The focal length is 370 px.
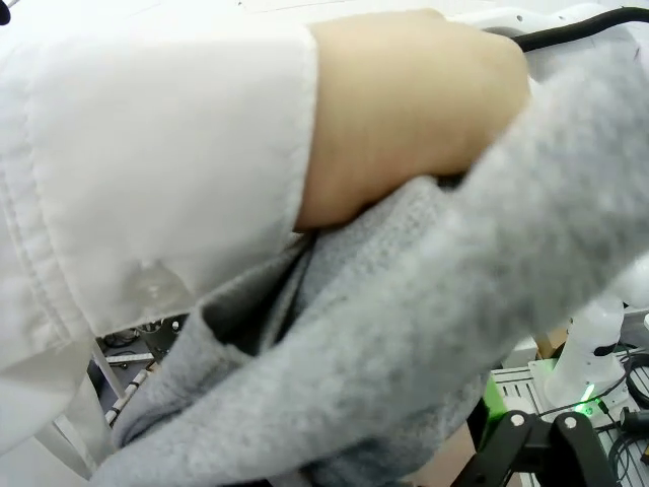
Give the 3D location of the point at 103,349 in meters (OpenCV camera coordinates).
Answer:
(-1.464, 0.677, 2.080)

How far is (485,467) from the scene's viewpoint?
0.233 feet

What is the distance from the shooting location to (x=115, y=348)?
2.092 metres

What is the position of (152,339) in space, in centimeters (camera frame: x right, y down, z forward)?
(-22.9, 12.3, 44.6)

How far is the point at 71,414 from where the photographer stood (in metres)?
0.436

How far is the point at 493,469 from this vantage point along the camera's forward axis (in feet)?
0.230

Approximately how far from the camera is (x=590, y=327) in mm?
527

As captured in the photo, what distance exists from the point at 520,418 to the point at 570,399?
0.703 m

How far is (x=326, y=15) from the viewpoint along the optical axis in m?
1.379

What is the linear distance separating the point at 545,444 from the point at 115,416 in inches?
79.33

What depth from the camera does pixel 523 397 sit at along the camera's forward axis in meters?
0.660

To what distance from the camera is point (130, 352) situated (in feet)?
6.685

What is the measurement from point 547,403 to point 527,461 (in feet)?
2.380
